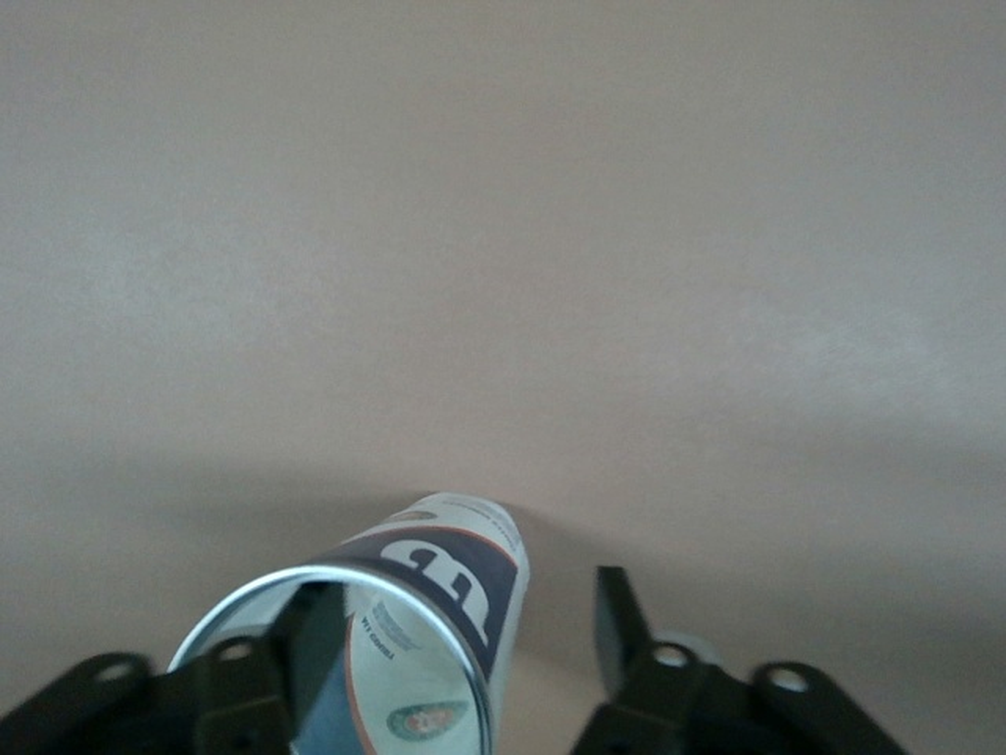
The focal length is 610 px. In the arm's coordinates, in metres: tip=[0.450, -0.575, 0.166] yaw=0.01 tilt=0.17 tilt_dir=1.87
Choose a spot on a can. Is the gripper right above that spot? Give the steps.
Can: pixel (433, 590)
Spot straight below the gripper: (469, 614)
Error right in the picture: about -0.007 m
Error up in the picture: about 0.011 m
Picture right, in the arm's axes = (cos(yaw), sin(yaw)) = (cos(0.01), sin(0.01)) = (1.000, 0.010)
Picture up, in the arm's axes = (-sin(yaw), cos(yaw)) = (-0.010, 1.000)
Move = error right * picture right + error up * picture up = -0.007 * (1.000, 0.010) + 0.011 * (-0.010, 1.000) = (-0.007, 0.011) m
Goal = tip + move = (0.450, -0.575) + (-0.007, 0.011) = (0.443, -0.564) m
Length of the move = sqrt((-0.007)^2 + 0.011^2) = 0.013 m
Lined up (within 0.02 m)? 0.013 < 0.02, so yes
